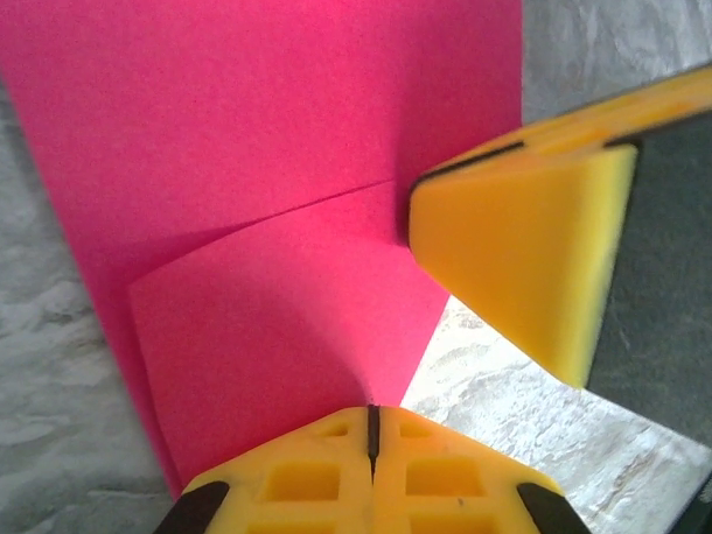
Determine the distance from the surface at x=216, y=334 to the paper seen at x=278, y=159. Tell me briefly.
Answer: About 2.9 cm.
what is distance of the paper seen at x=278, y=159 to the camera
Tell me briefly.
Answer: 7.1 cm, roughly.
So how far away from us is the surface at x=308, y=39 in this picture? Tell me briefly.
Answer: The depth is 7.1 cm.
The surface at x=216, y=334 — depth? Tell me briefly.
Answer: Close to 7.0 cm.
